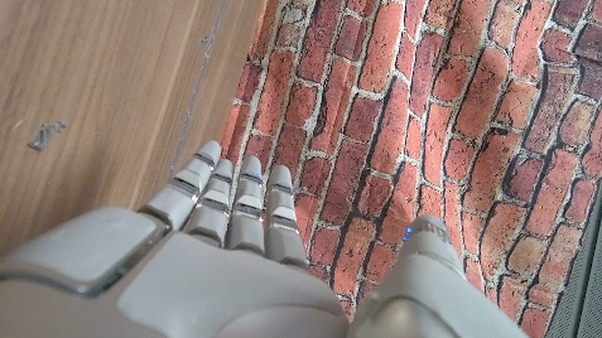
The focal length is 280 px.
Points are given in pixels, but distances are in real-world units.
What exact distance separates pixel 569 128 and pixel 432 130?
0.270 meters

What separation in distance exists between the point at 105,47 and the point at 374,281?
26.46 inches

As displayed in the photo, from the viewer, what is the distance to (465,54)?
680 mm

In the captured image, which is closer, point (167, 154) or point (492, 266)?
point (167, 154)

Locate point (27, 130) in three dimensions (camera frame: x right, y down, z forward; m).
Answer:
(-0.136, -0.018, 0.126)

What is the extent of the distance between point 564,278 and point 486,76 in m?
0.467

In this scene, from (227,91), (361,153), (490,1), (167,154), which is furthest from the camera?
(490,1)

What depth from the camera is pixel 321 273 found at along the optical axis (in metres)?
0.667

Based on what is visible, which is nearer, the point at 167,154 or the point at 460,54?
the point at 167,154

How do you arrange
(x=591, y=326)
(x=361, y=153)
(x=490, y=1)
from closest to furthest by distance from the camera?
(x=361, y=153) → (x=490, y=1) → (x=591, y=326)

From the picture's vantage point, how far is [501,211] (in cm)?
69.3

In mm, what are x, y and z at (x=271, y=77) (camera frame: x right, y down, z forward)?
(-69, -192, 648)

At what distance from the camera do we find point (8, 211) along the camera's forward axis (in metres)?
0.125

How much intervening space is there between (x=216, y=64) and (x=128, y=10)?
9.18 inches

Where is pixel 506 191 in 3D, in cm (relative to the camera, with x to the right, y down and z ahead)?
(46.0, 4.9, 68.5)

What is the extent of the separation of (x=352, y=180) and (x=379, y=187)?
57 millimetres

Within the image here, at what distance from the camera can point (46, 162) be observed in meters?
0.142

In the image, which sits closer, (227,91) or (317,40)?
(227,91)

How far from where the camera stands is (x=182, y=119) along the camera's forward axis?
33.3 cm

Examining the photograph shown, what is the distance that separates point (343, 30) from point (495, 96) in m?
0.357

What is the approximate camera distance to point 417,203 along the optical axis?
64.1 cm

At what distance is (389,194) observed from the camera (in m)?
0.629

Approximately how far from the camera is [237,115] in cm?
64.3
